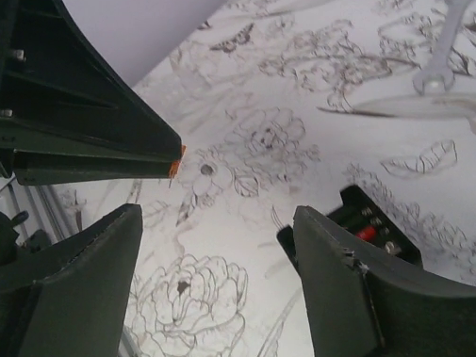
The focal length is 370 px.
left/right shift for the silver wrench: 9 inches to the right
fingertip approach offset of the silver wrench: 10 inches
